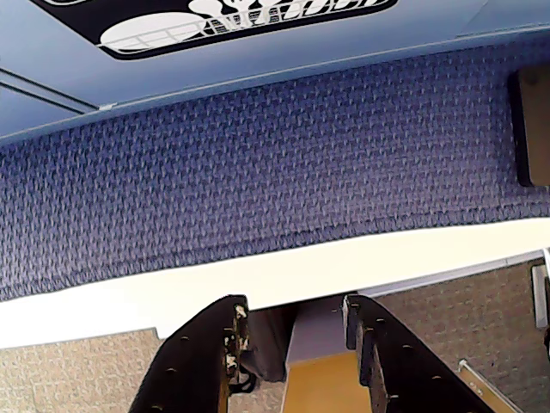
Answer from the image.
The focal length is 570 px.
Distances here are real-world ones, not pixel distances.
The point at [353, 219] from the point at [470, 167], distance? Roughly is fine.

9 cm.

the point at [257, 178] further than 20 cm from cam
Write 1 for yes and 0 for no.

1

Camera-to-point at [16, 160] range? Roughly is fine.

38 cm.

